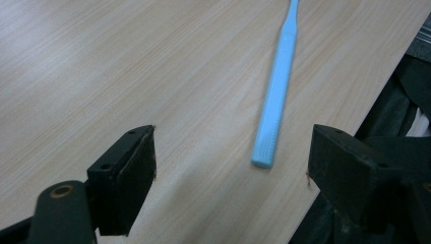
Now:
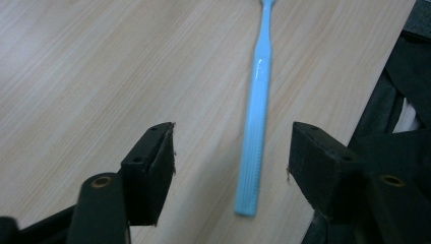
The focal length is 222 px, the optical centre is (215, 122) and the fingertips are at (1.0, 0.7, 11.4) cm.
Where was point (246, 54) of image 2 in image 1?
[273, 32]
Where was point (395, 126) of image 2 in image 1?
[408, 132]
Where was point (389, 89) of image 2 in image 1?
[402, 100]
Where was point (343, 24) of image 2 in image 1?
[364, 18]
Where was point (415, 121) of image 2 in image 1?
[428, 130]
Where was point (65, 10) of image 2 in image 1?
out of view
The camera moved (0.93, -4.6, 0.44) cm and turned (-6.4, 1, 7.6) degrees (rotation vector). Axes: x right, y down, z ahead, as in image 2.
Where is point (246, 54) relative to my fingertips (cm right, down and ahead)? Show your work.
Match in image 1: (273, 32)
Lens distortion: small
Corrected for the turn = (273, 32) rotated by (6.4, -1, -7.6) degrees = (257, -5)
Parallax in y = -5 - 54 = -59 px
Pixels from centre = -5 - 122 = -127 px
Depth = (focal length * move down - pixels from centre * move ahead) / parallax = (222 * (-4.6) - (-127) * 0.44) / (-59) = (-1021.2 - (-55.88)) / (-59) = -965.32 / (-59) = 16.4 cm
Right of the camera = (x - centre x) * depth / focal length = (246 - 215) * 16.4 / 222 = 2.3 cm
Down from the camera = (y - centre y) * depth / focal length = (54 - 122) * 16.4 / 222 = -5.0 cm
From the fingertips = (right, down, depth) - fingertips = (2.3, -5.0, 16.4) - (1.0, 0.7, 11.4) = (1.3, -5.7, 5.0) cm
Would the fingertips close on that exact spot? no
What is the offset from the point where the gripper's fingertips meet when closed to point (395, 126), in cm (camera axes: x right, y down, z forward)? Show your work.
Match in image 1: (408, 132)
Lens distortion: small
Corrected for the turn = (408, 132) rotated by (6.4, -1, -7.6) degrees = (401, 82)
Parallax in y = 82 - 126 = -44 px
Pixels from centre = 82 - 122 = -40 px
Depth = (focal length * move down - pixels from centre * move ahead) / parallax = (222 * (-4.6) - (-40) * 0.44) / (-44) = (-1021.2 - (-17.6)) / (-44) = -1003.6 / (-44) = 22.8 cm
Right of the camera ≈ 18.8 cm
Down from the camera ≈ 0.5 cm
From the fingertips = (right, down, depth) - fingertips = (18.8, 0.5, 22.8) - (1.0, 0.7, 11.4) = (17.8, -0.2, 11.4) cm
Would the fingertips close on that exact spot? no
